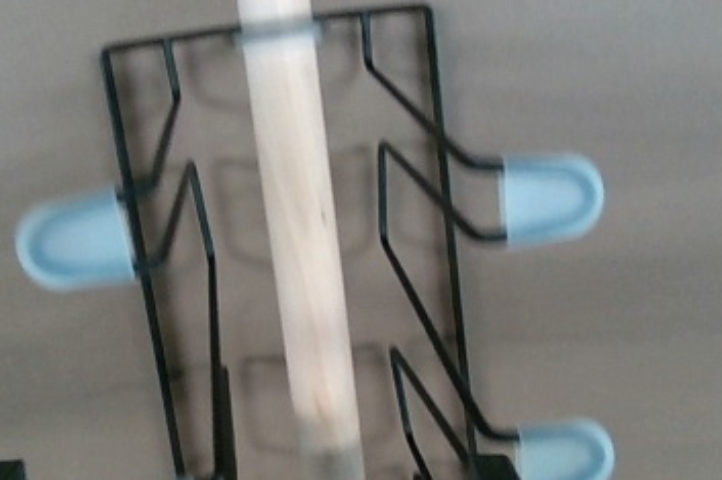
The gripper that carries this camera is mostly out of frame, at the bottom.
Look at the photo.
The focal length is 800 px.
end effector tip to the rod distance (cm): 3.7
